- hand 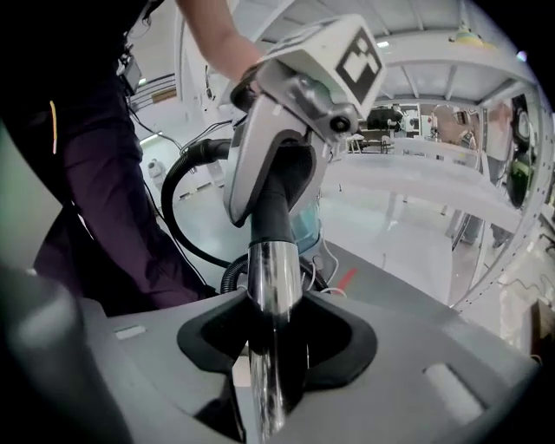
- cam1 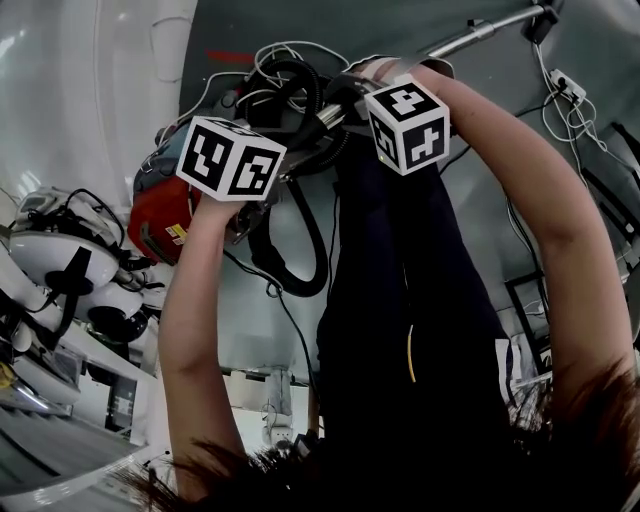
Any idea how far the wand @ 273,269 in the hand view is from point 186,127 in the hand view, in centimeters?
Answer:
433.0
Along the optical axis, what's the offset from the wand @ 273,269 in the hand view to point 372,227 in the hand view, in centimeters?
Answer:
72.6
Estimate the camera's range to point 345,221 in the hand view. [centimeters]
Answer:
96.7
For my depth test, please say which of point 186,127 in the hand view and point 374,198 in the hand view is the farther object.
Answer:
point 186,127 in the hand view
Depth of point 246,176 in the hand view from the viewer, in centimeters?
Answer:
9.1
